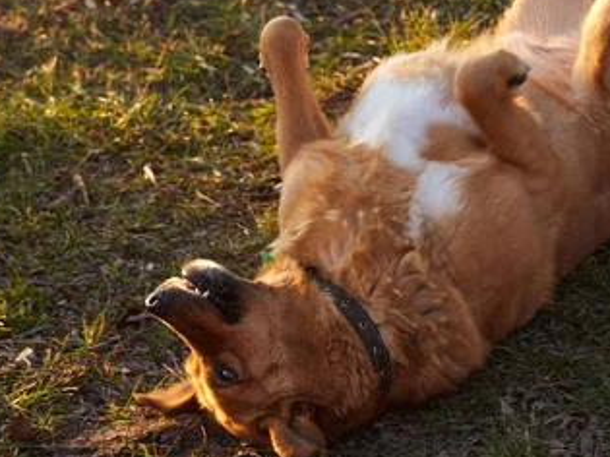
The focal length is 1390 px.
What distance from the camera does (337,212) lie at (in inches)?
180

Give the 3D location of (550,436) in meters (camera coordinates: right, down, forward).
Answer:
(0.79, 0.67, 4.43)

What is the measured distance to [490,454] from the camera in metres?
4.34

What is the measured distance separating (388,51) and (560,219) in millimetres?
1971

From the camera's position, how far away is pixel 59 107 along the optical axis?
20.9 feet

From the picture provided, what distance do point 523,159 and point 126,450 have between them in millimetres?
1656

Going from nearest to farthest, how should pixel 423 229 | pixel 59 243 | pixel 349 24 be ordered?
pixel 423 229 → pixel 59 243 → pixel 349 24

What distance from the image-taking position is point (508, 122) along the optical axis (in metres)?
4.75

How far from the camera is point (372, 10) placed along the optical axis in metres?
6.90

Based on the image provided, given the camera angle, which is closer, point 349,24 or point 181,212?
point 181,212

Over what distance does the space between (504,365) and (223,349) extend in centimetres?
109

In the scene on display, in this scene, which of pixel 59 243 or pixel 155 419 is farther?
pixel 59 243

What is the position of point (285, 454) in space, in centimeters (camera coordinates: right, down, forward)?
(-6, 69, 430)

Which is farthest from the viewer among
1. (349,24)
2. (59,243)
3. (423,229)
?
(349,24)

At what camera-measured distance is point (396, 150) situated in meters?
4.76

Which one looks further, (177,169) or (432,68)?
(177,169)

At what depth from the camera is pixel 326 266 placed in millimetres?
4481

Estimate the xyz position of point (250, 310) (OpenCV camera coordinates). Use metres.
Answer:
(-0.16, 0.25, 4.25)

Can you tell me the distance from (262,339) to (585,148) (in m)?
1.52

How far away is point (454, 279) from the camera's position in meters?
4.51

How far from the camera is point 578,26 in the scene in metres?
5.82

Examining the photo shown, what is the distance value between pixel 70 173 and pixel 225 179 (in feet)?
2.23

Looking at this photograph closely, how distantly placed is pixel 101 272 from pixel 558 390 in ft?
6.14
